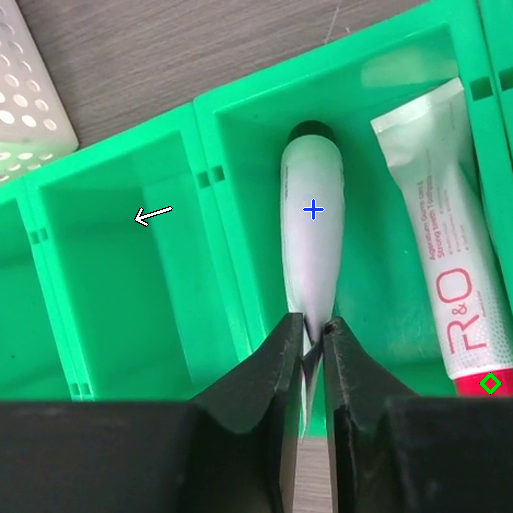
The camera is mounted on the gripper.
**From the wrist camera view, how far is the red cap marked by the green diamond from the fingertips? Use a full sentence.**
Measured at the fingertips, my distance to the red cap marked by the green diamond is 8.4cm.

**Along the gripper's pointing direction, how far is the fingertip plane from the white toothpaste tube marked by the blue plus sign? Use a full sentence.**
The forward offset of the white toothpaste tube marked by the blue plus sign from the gripper's fingertips along the approach axis is 3.8cm.

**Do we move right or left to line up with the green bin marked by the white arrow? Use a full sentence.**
To center on the green bin marked by the white arrow, the arm must translate left.

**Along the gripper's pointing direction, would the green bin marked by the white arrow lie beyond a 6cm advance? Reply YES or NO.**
YES

